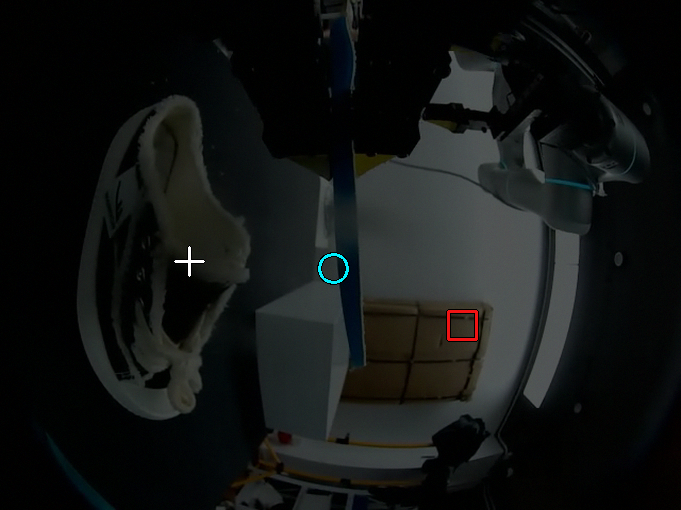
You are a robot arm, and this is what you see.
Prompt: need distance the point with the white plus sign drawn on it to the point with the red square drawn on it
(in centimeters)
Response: 166 cm

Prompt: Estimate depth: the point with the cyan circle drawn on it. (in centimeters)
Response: 158 cm

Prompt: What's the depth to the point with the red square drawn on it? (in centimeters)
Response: 138 cm

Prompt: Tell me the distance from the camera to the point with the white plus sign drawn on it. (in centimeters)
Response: 8 cm

